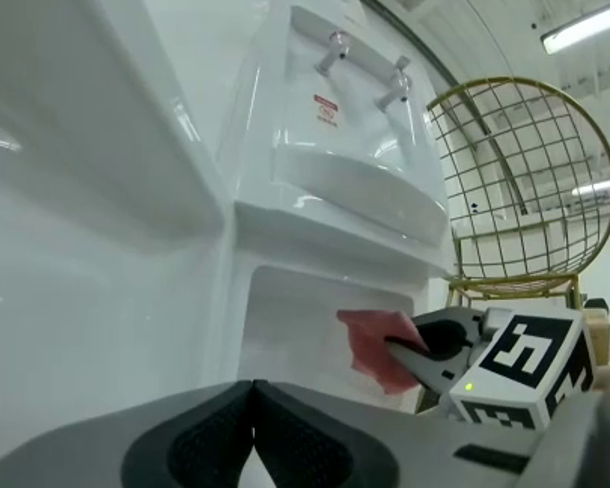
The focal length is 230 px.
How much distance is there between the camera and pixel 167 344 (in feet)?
0.343

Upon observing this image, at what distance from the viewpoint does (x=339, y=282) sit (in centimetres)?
23.6

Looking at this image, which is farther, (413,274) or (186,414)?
(413,274)

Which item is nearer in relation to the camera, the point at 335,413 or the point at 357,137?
the point at 335,413

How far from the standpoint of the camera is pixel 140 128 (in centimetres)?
5.3

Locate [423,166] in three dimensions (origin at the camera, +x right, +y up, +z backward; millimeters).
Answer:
(192, 124, -357)

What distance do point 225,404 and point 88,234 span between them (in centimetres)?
8.7

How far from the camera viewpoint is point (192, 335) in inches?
4.44

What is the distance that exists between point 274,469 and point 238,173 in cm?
17.5

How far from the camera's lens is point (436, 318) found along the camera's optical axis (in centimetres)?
23.5

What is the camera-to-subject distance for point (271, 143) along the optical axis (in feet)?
0.568

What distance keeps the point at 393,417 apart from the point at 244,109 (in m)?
0.217

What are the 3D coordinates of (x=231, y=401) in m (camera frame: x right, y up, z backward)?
(-0.027, -0.064, -0.076)

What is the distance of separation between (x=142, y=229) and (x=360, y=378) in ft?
1.196

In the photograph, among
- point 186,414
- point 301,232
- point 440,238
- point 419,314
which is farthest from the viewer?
point 419,314

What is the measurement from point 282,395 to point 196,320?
2.61 inches

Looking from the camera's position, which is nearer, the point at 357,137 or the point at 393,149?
the point at 357,137

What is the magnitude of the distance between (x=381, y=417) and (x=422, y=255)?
0.204 m

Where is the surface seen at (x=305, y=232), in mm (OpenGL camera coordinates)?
(0, 9, -192)

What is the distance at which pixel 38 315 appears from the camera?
3.9cm

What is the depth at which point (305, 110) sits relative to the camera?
0.249 meters

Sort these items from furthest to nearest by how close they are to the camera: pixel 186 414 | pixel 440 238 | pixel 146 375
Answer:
1. pixel 440 238
2. pixel 146 375
3. pixel 186 414

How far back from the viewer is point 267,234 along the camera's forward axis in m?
0.191
